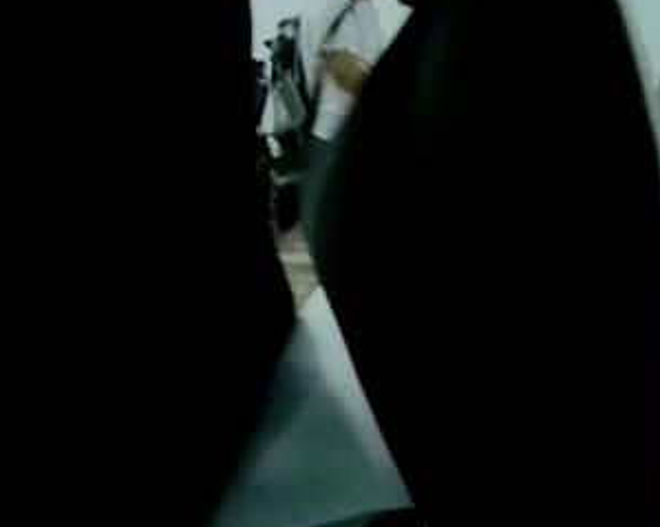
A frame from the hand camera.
(1) Range to the spot at x=332, y=420? Measure in millimeters. Answer in JSON.
Solution: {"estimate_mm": 243}
(2) From where this photo was taken, how far away is the spot at x=360, y=433? Measure in millimeters. Answer in JSON.
Solution: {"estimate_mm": 225}
(3) Quick one: depth of the spot at x=349, y=479? Measure in millimeters. Answer in JSON.
Solution: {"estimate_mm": 195}
